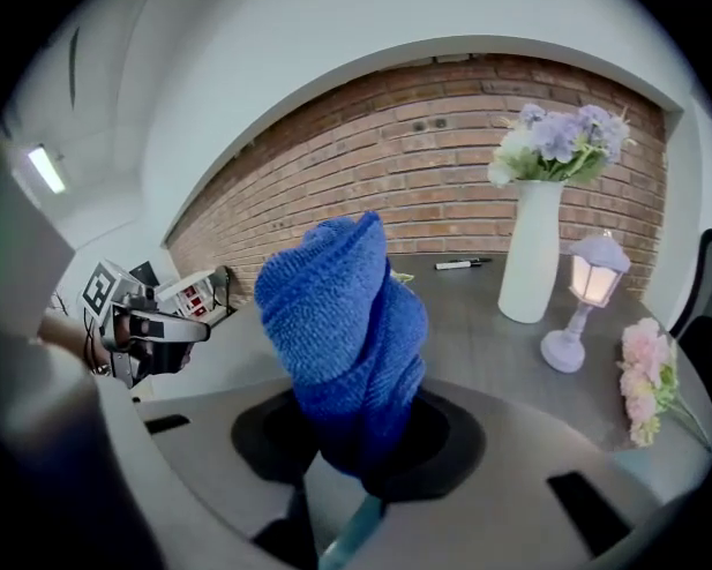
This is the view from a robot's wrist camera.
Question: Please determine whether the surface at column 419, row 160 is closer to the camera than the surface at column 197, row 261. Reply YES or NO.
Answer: YES.

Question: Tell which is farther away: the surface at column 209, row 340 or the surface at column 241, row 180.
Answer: The surface at column 241, row 180 is the farther one.

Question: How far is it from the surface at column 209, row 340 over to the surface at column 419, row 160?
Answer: Somewhere around 0.855 metres.

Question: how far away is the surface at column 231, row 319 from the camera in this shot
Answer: Depth: 0.494 metres.

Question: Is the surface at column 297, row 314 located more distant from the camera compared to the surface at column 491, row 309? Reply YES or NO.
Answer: NO.

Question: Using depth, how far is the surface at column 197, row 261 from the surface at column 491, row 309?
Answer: Somewhere around 2.655 metres.

